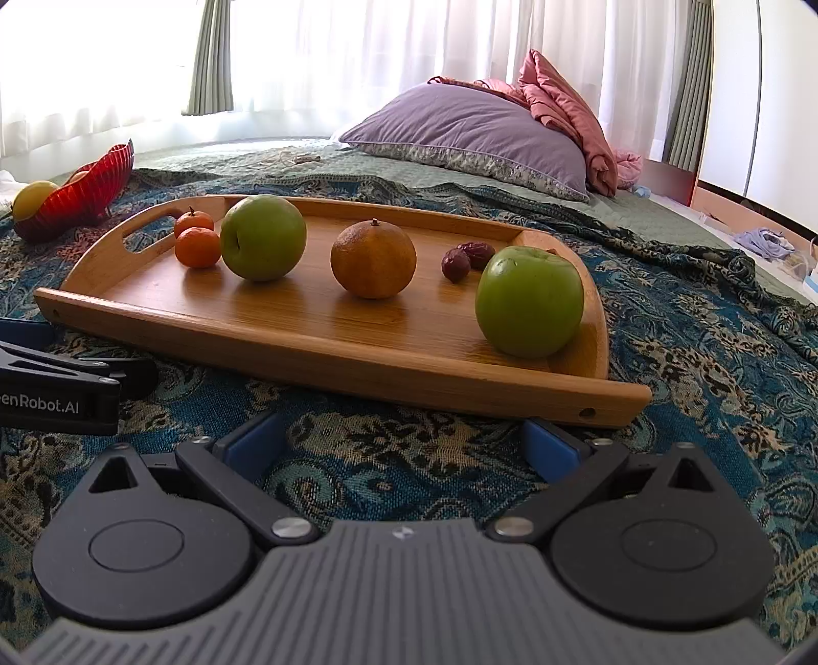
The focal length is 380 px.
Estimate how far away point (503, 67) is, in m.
1.299
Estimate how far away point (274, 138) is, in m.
1.577
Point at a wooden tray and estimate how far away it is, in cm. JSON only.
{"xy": [407, 326], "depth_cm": 21.7}
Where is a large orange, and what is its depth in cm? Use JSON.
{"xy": [373, 257], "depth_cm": 21.3}
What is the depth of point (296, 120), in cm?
156.3
